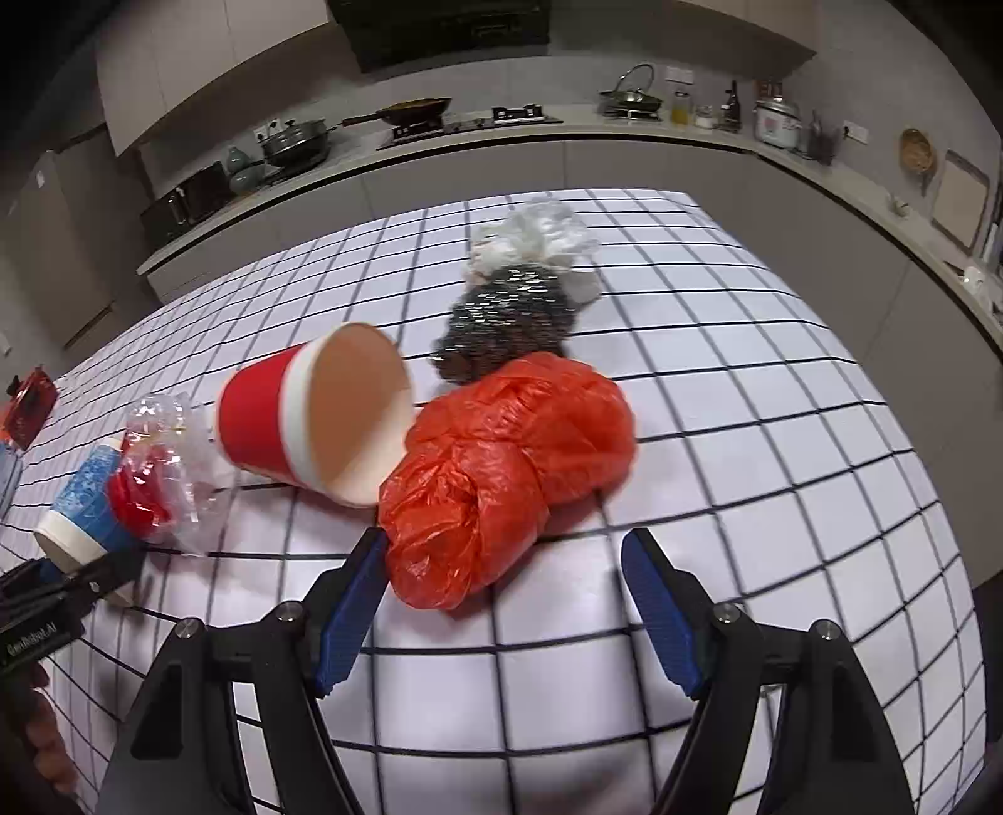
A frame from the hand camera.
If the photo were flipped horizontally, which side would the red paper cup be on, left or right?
right

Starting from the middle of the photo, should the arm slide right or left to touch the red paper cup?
left

